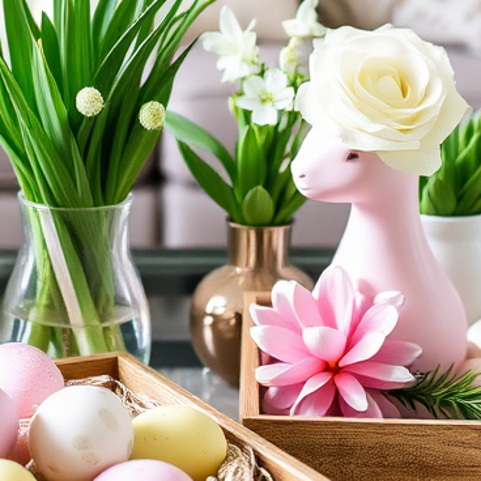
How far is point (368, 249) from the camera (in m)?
1.136
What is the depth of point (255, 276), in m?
1.411
